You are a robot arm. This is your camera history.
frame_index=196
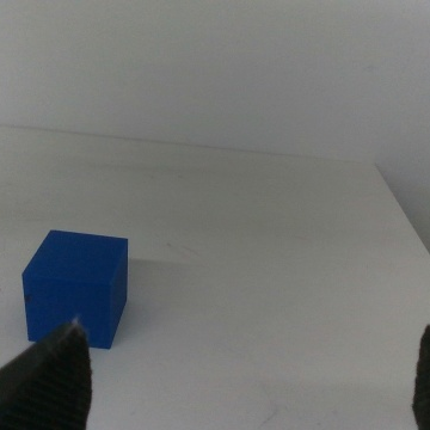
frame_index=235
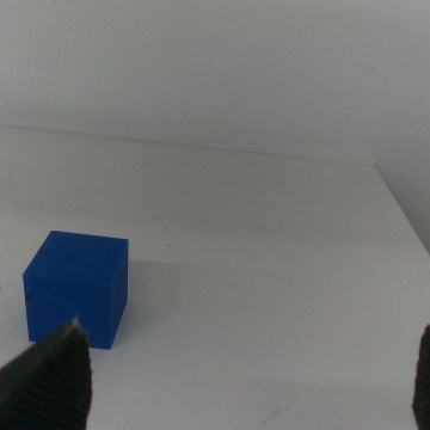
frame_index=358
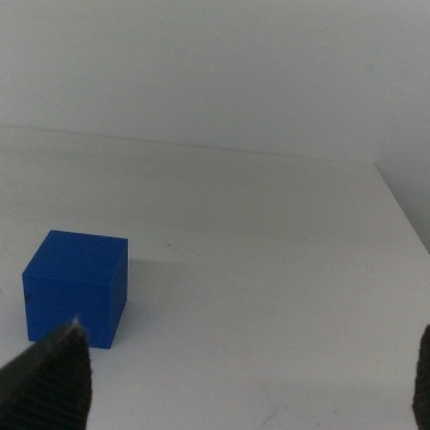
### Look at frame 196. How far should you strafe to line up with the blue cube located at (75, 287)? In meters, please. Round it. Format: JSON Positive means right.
{"right_m": -0.10}

